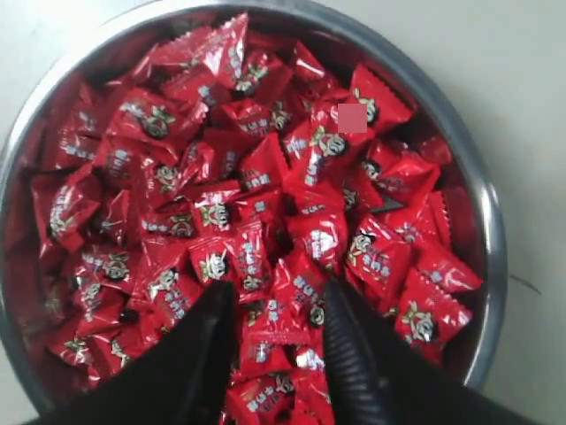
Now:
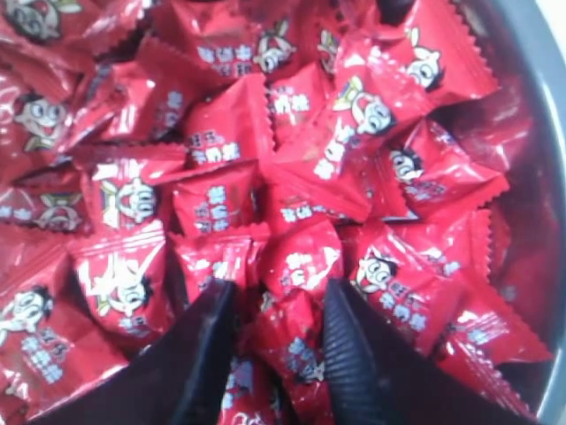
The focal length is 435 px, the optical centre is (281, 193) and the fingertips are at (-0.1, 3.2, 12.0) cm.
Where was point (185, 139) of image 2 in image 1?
[239, 175]
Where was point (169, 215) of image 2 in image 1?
[237, 221]
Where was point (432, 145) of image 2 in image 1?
[388, 154]
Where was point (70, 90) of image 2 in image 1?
[178, 159]
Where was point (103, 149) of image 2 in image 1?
[197, 188]
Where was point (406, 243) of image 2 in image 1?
[380, 223]
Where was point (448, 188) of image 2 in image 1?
[404, 180]
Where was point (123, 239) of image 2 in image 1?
[212, 238]
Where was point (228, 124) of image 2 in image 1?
[261, 164]
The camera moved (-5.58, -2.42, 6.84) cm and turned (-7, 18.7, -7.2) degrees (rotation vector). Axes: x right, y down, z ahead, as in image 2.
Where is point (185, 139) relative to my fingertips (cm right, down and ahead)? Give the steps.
Match in image 1: (239, 175)
Lens distortion: small
With the camera's turn undone = (239, 175) rotated by (7, -18.7, 7.2) degrees = (90, 101)
Disparity in x = 90 - 185 = -95 px
Pixels from centre = 90 - 281 = -191 px
Depth = (focal length × move right - pixels from centre × move ahead) / disparity = (435 × (-5.58) - (-191) × 6.84) / (-95) = (-2427.3 - (-1306.44)) / (-95) = -1120.86 / (-95) = 11.8 cm
Right of the camera = (x - centre x) × depth / focal length = (185 - 281) × 11.8 / 435 = -2.6 cm
Down from the camera = (y - centre y) × depth / focal length = (139 - 193) × 11.8 / 435 = -1.5 cm
Offset = (right, down, depth) - fingertips = (-2.6, -1.5, 11.8) - (-0.1, 3.2, 12.0) = (-2.5, -4.7, -0.2) cm
Between the fingers? no
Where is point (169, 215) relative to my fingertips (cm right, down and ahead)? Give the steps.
Match in image 1: (237, 221)
Lens distortion: small
With the camera's turn undone = (237, 221) rotated by (7, -18.7, 7.2) degrees = (83, 152)
Disparity in x = 83 - 169 = -86 px
Pixels from centre = 83 - 281 = -198 px
Depth = (focal length × move right - pixels from centre × move ahead) / disparity = (435 × (-5.58) - (-198) × 6.84) / (-86) = (-2427.3 - (-1354.32)) / (-86) = -1072.98 / (-86) = 12.5 cm
Right of the camera = (x - centre x) × depth / focal length = (169 - 281) × 12.5 / 435 = -3.2 cm
Down from the camera = (y - centre y) × depth / focal length = (215 - 193) × 12.5 / 435 = 0.6 cm
Offset = (right, down, depth) - fingertips = (-3.2, 0.6, 12.5) - (-0.1, 3.2, 12.0) = (-3.1, -2.6, 0.5) cm
Between the fingers? no
